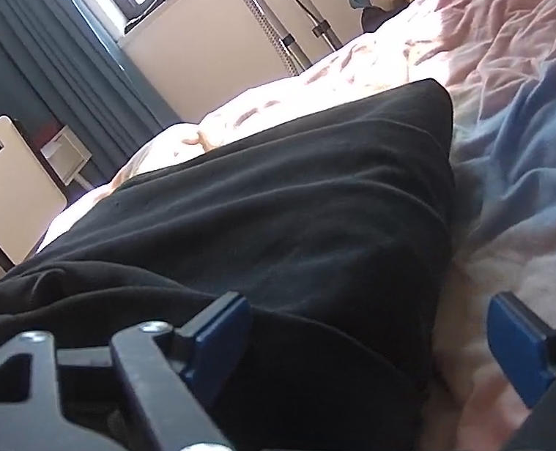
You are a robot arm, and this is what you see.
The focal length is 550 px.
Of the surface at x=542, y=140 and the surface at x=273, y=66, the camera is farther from the surface at x=273, y=66.
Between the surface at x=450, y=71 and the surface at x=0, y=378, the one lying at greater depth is the surface at x=450, y=71.
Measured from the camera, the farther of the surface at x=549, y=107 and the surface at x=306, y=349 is the surface at x=549, y=107.
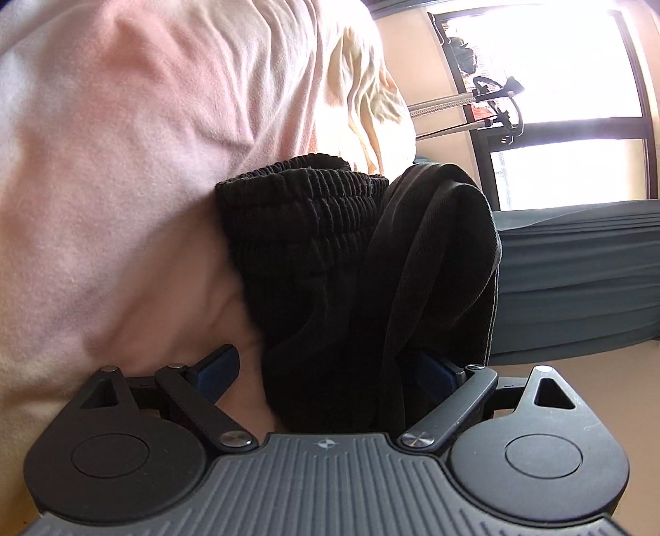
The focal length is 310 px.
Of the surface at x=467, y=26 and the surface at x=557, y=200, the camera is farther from the surface at x=557, y=200.
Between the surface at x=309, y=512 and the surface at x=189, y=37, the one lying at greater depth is the surface at x=189, y=37.
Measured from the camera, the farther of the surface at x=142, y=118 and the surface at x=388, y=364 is the surface at x=388, y=364.
